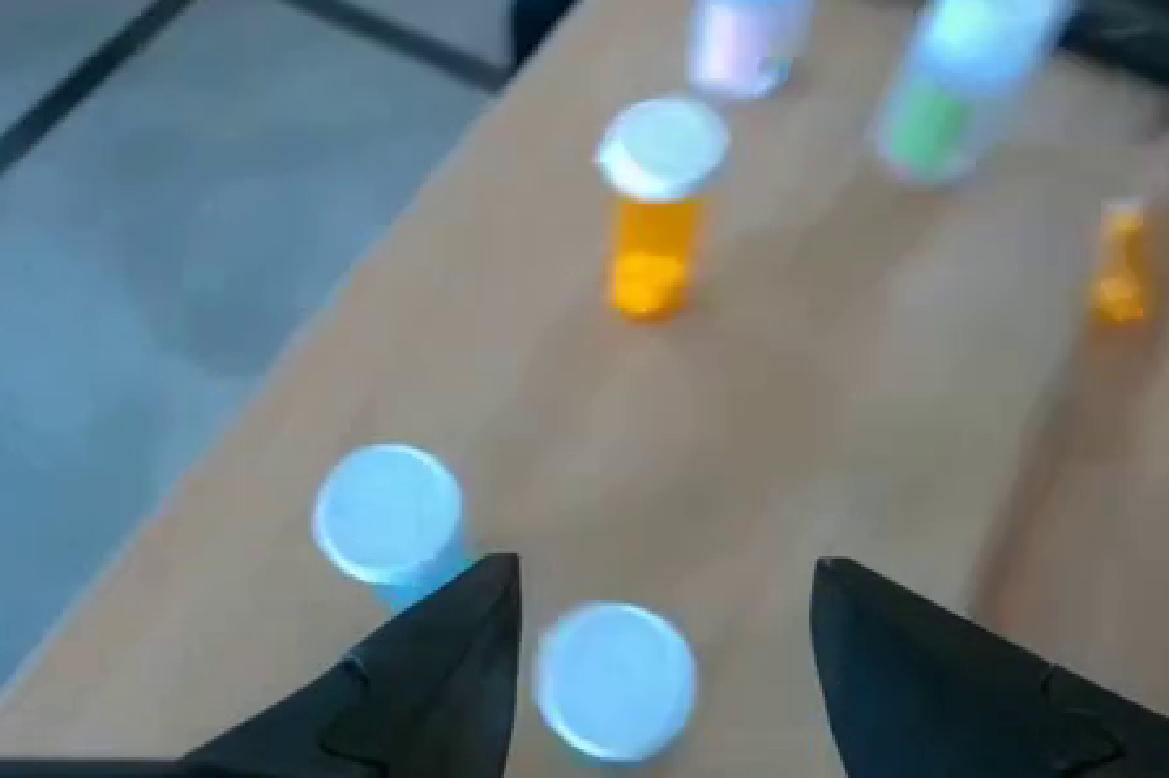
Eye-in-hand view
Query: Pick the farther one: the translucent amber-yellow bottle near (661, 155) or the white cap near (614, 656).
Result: The translucent amber-yellow bottle, by depth.
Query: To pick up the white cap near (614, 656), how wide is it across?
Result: roughly 2.8 cm
